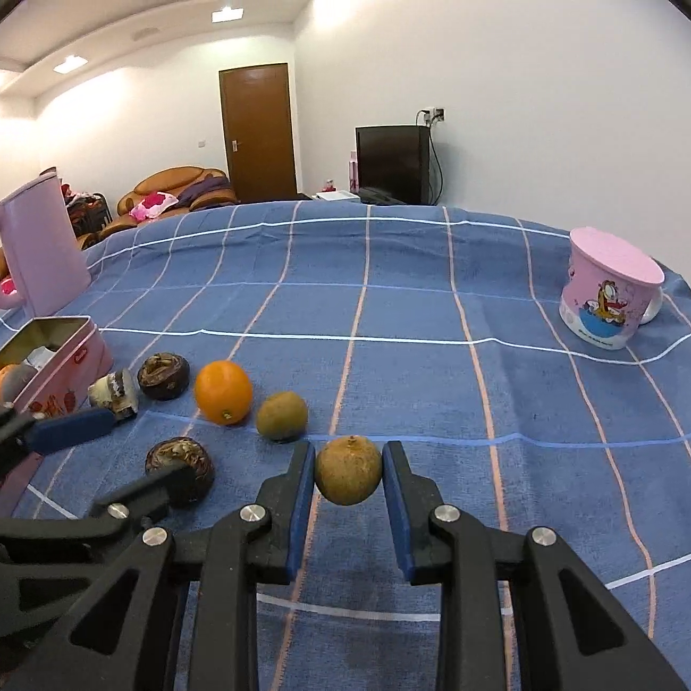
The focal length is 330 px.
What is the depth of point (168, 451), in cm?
14.6
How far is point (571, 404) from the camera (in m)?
0.18
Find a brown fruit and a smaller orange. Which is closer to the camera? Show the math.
Brown fruit: at (348, 466), depth ≈ 10.8 cm
Smaller orange: at (222, 385), depth ≈ 17.5 cm
Compare the depths: 10.8 < 17.5
Answer: brown fruit
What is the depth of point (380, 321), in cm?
26.3
